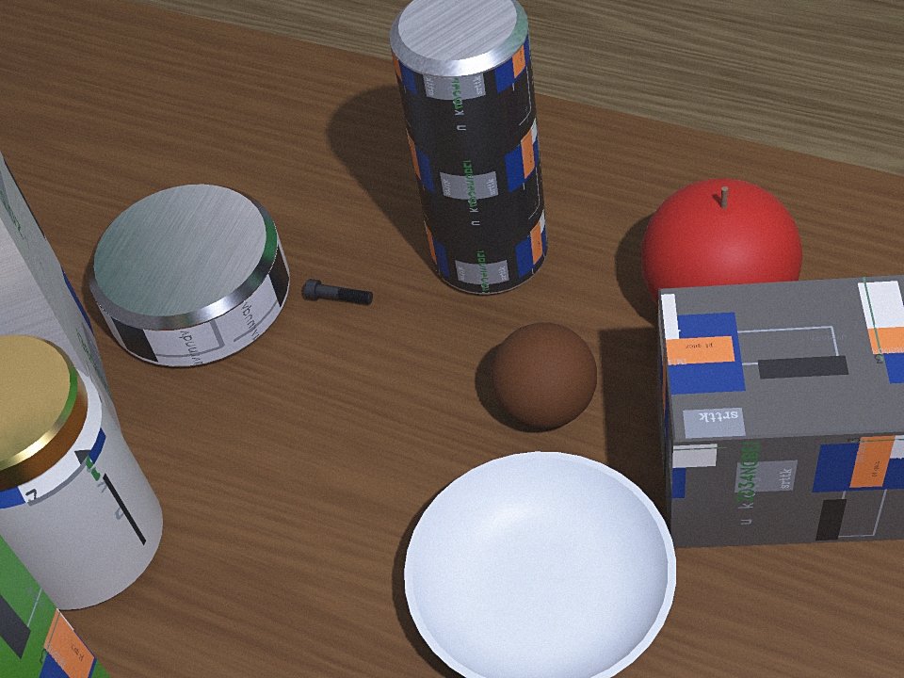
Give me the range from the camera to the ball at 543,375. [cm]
51.3

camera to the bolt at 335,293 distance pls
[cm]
59.4

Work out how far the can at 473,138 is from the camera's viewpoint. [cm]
51.3

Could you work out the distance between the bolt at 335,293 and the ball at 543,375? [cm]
12.4

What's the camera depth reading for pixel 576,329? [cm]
57.4

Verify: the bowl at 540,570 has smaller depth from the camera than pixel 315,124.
Yes.

